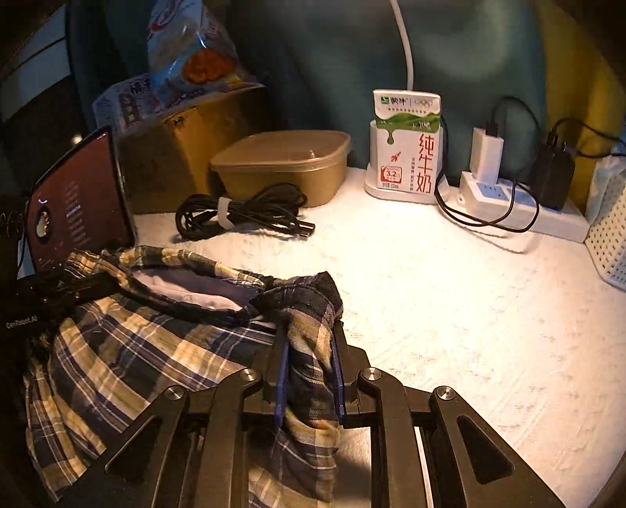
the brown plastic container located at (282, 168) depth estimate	22 centimeters
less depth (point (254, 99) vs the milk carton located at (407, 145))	the milk carton located at (407, 145)
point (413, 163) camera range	21 centimeters
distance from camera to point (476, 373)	11 centimeters
